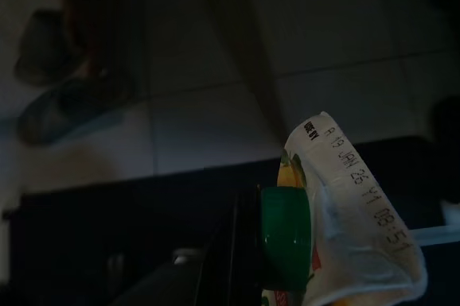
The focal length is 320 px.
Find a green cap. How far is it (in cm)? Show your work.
Pixel: (285, 205)
Edge pixels: (286, 187), (286, 290)
Size in pixels = 290 - 187 = 103 px
Real size ≈ 2.5 cm
Distance from the camera = focal length * real size / size in pixels = 320 * 2.5 / 103 = 7.8 cm
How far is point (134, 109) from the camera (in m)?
0.693
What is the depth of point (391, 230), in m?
0.069
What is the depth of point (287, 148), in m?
0.111
